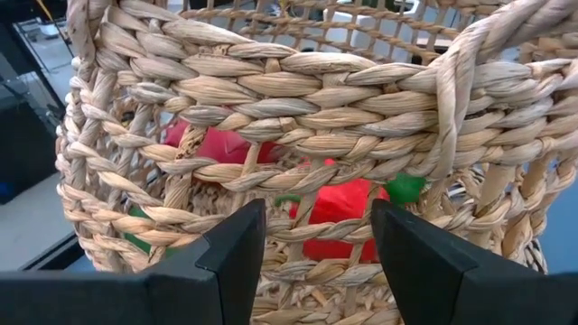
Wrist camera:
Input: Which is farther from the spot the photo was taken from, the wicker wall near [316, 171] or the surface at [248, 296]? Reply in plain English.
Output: The wicker wall near [316, 171] is deeper.
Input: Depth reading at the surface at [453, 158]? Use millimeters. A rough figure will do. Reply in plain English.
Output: About 98 millimetres.
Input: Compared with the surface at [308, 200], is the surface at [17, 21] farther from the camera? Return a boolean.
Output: true
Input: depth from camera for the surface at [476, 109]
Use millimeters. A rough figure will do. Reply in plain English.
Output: About 100 millimetres from the camera.
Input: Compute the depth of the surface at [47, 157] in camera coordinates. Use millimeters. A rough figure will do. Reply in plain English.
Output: The depth is 1917 millimetres.
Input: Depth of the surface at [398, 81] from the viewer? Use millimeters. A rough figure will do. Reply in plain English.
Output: It's 97 millimetres away.
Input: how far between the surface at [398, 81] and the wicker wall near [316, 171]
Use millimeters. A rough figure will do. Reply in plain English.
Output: Looks like 41 millimetres.
